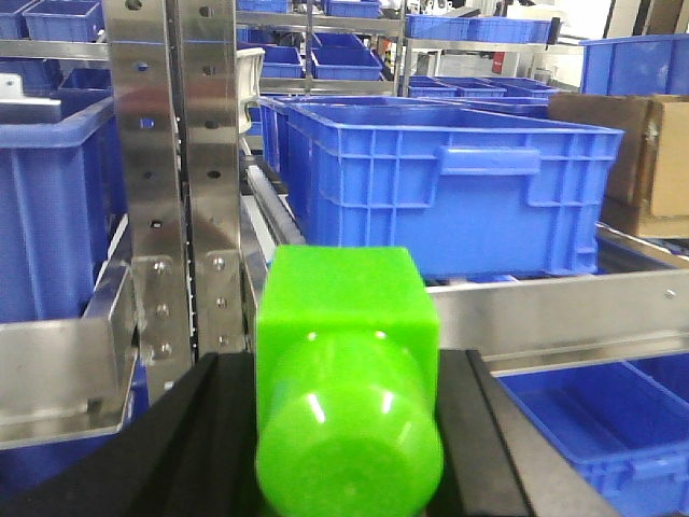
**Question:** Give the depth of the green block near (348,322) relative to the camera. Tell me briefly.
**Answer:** Maybe 9 cm.

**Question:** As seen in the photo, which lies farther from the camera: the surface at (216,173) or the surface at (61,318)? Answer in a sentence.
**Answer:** It would be the surface at (216,173).

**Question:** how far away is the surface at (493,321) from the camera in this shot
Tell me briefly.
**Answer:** Estimated at 57 cm.

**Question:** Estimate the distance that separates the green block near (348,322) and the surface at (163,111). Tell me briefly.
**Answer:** Estimated: 45 cm.

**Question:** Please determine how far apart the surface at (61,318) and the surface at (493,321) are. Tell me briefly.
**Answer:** roughly 41 cm

